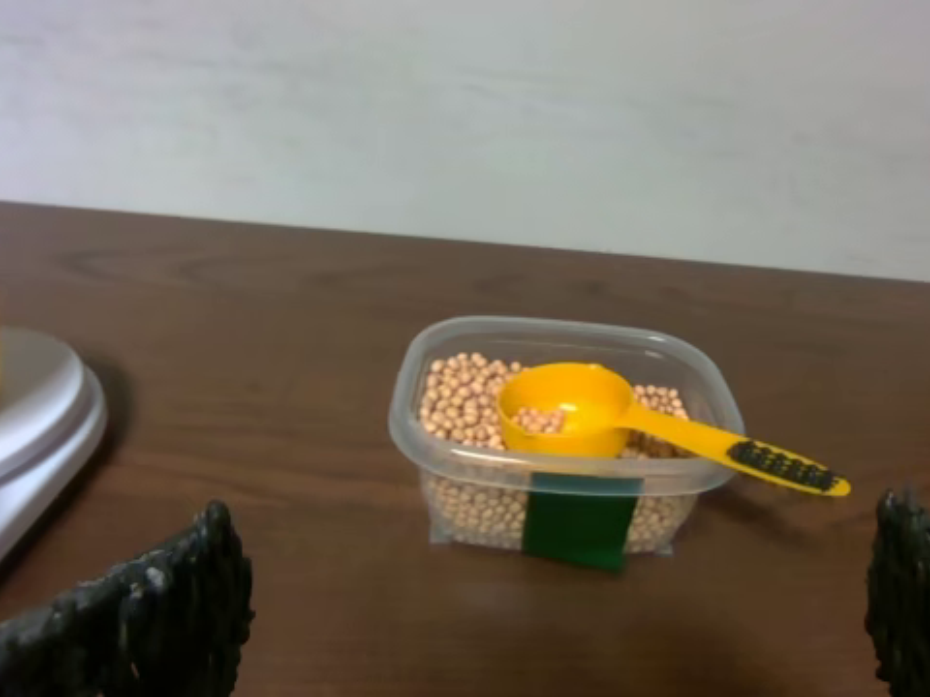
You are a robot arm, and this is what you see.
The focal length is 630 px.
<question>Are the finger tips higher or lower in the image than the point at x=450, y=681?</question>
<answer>higher</answer>
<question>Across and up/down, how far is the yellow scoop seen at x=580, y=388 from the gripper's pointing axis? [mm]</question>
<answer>right: 16; down: 84</answer>
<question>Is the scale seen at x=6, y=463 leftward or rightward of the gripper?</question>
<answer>left</answer>
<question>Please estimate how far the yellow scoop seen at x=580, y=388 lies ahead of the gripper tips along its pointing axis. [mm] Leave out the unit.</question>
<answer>215</answer>
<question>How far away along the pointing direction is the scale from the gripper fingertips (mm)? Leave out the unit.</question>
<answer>155</answer>
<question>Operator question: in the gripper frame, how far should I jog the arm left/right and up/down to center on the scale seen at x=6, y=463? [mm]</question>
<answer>left: 240; down: 91</answer>
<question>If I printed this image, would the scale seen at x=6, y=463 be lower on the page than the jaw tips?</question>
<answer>no</answer>
